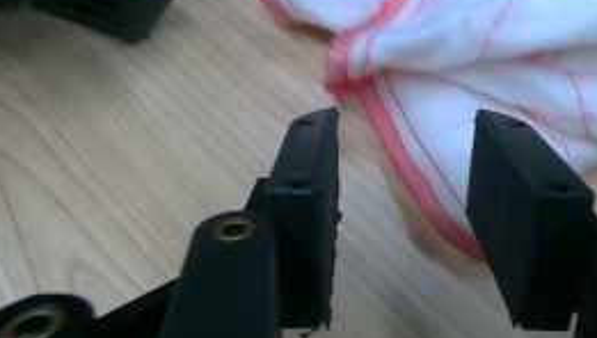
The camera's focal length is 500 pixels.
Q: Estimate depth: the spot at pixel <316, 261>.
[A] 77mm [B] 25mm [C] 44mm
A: A
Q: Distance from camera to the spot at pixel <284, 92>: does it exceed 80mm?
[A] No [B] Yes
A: B
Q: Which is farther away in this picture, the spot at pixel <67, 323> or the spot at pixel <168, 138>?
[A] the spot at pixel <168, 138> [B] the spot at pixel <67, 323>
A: A
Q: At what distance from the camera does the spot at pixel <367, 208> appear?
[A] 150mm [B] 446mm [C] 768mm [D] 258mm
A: A
